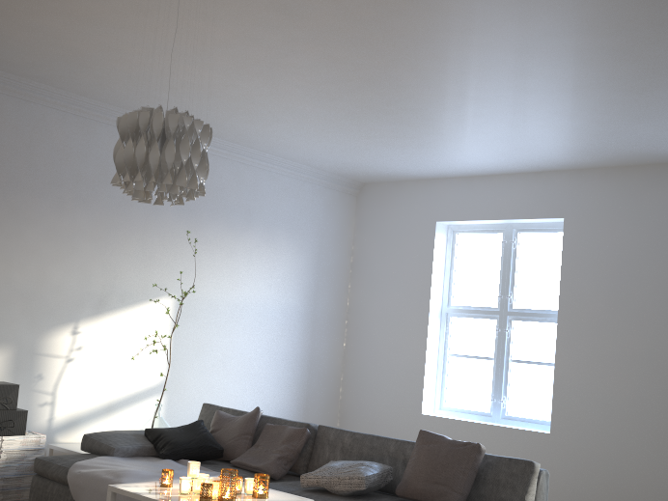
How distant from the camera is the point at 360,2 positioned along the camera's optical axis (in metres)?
3.86

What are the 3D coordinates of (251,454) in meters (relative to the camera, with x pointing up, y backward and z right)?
(-1.28, -5.35, -0.52)

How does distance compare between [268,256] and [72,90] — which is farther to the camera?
[268,256]

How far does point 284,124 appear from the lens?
618 centimetres

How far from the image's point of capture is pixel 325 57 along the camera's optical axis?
4.65 metres

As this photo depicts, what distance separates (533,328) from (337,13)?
4037 mm

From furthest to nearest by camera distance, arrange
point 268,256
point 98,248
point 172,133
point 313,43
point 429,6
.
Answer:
point 268,256, point 98,248, point 313,43, point 429,6, point 172,133

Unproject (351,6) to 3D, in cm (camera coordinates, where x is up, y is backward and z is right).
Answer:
(111, -391, 8)

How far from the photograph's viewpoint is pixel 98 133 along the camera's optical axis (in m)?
6.05

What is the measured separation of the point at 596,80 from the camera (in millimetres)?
4697

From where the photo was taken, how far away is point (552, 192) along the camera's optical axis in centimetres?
704

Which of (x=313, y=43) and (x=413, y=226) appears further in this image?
(x=413, y=226)

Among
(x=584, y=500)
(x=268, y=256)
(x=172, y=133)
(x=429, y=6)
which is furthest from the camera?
(x=268, y=256)

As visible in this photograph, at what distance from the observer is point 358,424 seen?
795 cm

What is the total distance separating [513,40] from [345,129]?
7.13ft

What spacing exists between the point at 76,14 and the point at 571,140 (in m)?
3.43

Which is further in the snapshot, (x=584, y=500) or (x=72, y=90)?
(x=584, y=500)

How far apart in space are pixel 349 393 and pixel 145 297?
99.2 inches

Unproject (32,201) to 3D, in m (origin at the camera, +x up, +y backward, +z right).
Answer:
(0.33, -5.64, -2.01)

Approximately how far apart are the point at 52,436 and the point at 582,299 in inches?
161

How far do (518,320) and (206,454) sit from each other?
3.21m

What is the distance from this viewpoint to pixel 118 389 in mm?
6167

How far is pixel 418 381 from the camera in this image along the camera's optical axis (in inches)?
299
